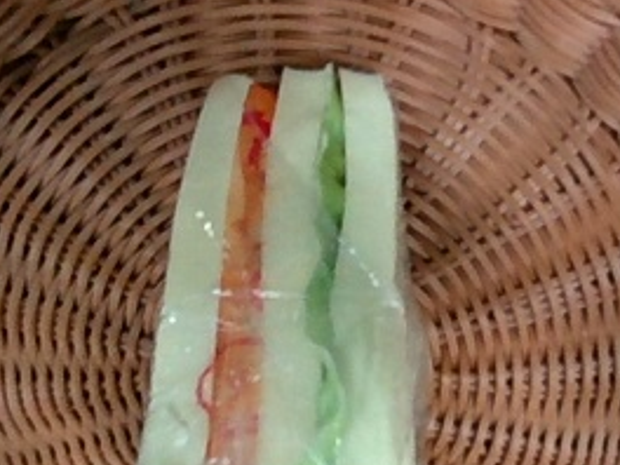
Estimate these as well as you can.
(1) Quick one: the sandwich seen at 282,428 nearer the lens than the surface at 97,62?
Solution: Yes
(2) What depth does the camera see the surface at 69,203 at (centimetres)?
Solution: I'd say 26.2 centimetres.
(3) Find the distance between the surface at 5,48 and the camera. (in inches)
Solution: Close to 9.8 inches.
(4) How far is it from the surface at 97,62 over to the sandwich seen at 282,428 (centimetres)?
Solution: Looks like 11.5 centimetres.
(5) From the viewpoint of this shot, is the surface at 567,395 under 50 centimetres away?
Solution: Yes
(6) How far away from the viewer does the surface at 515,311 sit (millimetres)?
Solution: 250 millimetres from the camera.
